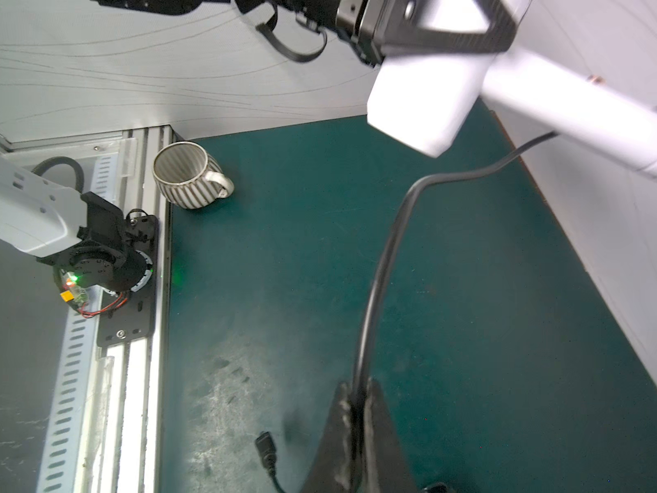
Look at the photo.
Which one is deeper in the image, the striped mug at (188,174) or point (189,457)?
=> the striped mug at (188,174)
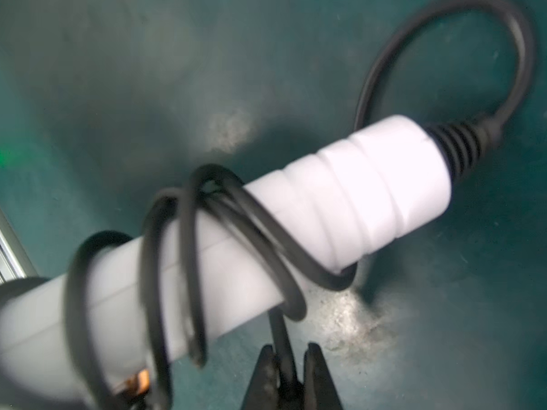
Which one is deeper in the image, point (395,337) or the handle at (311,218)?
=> point (395,337)
